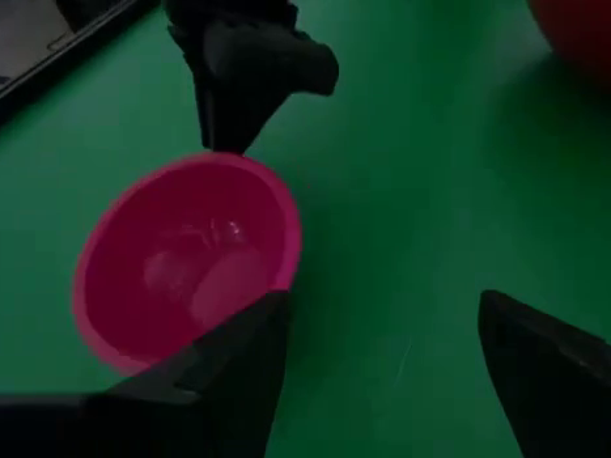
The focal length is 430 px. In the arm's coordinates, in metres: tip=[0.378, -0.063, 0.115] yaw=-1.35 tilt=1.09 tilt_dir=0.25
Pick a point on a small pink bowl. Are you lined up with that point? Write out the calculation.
Small pink bowl: pixel (186, 255)
Where the gripper would land if it went straight down: (390, 449)
Gap right in the image ≈ -0.114 m
Gap up in the image ≈ 0.100 m
Image right, in the arm's axes = (cos(yaw), sin(yaw)) = (cos(-1.35), sin(-1.35)) = (0.219, -0.976)
Image up, in the arm's axes = (-sin(yaw), cos(yaw)) = (0.976, 0.219)
Move = gap right · image right + gap up · image up = -0.114 · (0.219, -0.976) + 0.100 · (0.976, 0.219) = (0.073, 0.133) m
Target = tip + move = (0.378, -0.063) + (0.073, 0.133) = (0.451, 0.070) m
Distance to move = √(0.073² + 0.133²) = 0.152 m
Lined up (within 0.02 m)? 0.152 ≥ 0.02, so no
